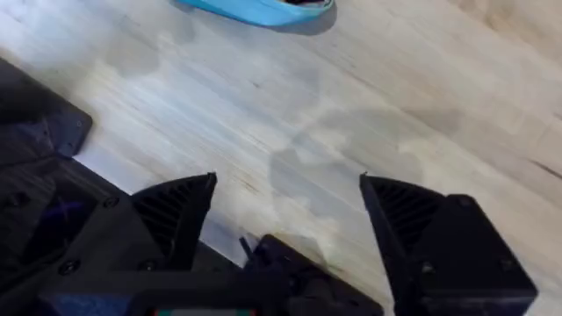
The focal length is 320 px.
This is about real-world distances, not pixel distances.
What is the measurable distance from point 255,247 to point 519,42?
16.96 inches

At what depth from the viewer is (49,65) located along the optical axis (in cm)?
46.3

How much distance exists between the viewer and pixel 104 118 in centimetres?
46.5

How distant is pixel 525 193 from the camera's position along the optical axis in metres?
0.410

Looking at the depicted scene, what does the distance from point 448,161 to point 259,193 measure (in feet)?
0.836

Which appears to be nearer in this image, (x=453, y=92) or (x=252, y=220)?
(x=453, y=92)

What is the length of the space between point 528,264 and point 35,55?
74.0cm

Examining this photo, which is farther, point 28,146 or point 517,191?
point 28,146

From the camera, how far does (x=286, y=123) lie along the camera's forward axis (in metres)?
0.435

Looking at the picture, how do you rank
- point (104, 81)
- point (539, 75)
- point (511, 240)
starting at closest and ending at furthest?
point (539, 75) → point (511, 240) → point (104, 81)

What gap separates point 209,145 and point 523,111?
1.336 feet

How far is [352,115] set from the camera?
42.2 centimetres

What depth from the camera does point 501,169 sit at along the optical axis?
1.344 feet

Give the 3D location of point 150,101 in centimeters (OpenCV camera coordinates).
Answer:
(-18.9, -7.3, 45.3)

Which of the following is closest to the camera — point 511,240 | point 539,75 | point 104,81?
point 539,75

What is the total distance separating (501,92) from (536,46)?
0.064 metres

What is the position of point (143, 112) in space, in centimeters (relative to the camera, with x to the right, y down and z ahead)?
(-20.1, -5.8, 45.7)

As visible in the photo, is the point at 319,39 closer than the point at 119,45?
Yes

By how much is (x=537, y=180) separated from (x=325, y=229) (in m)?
0.277

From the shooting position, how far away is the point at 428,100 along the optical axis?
0.408m

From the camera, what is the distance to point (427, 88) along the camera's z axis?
0.406 m

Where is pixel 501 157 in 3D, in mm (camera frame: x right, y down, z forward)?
(275, 5, 408)

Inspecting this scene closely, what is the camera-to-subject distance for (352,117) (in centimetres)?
42.3
